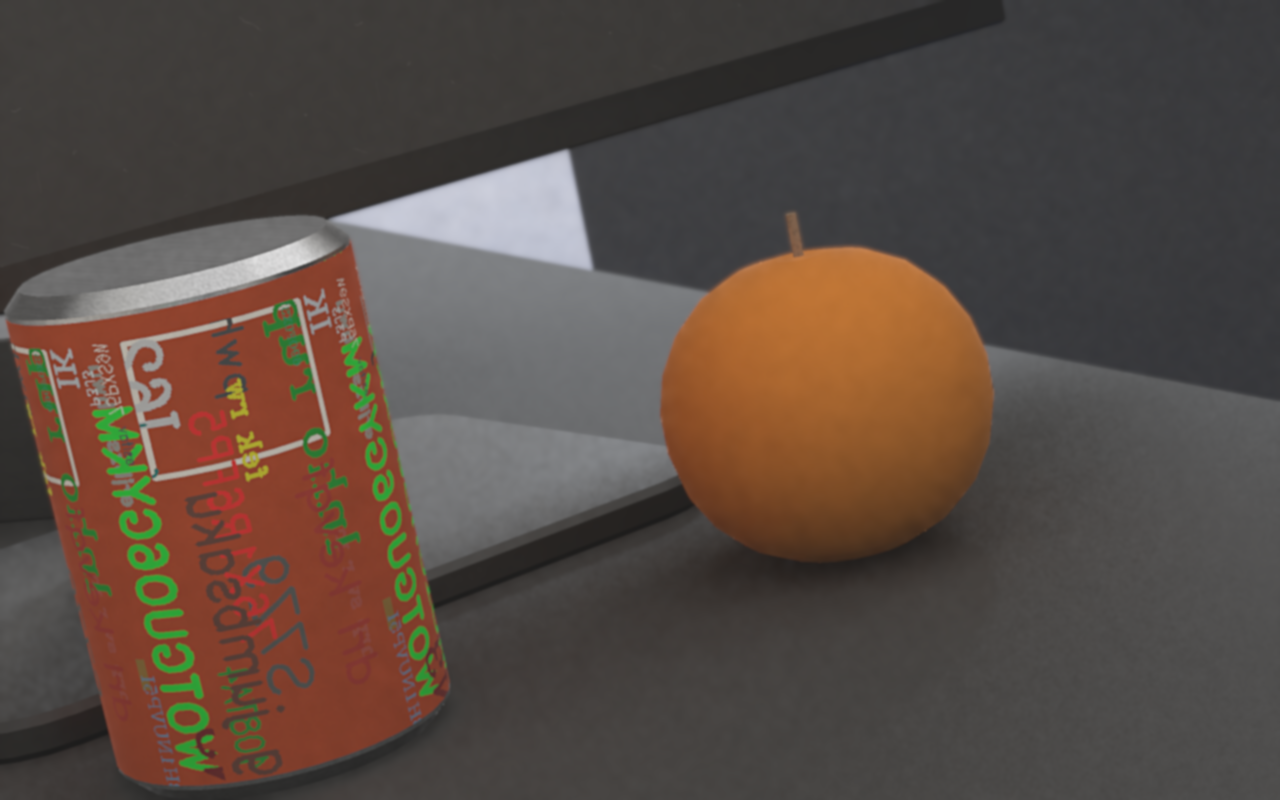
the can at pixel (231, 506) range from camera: 58 centimetres
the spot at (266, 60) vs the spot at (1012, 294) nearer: the spot at (266, 60)
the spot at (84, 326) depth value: 58 centimetres
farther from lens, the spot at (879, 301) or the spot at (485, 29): the spot at (485, 29)
